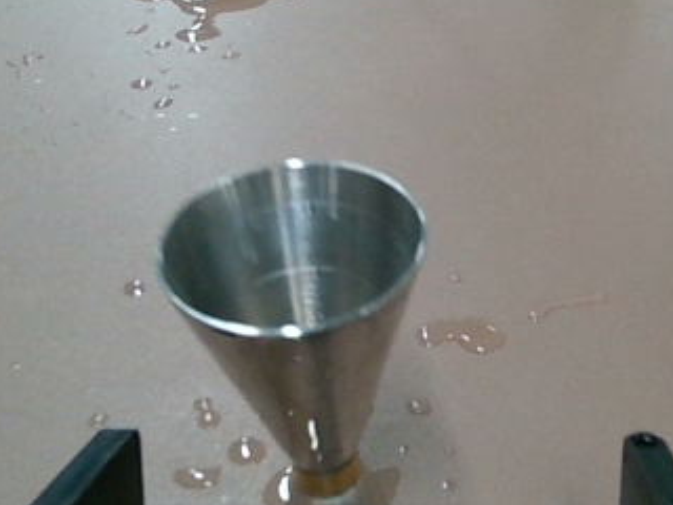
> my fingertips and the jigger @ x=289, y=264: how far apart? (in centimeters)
Approximately 5 cm.
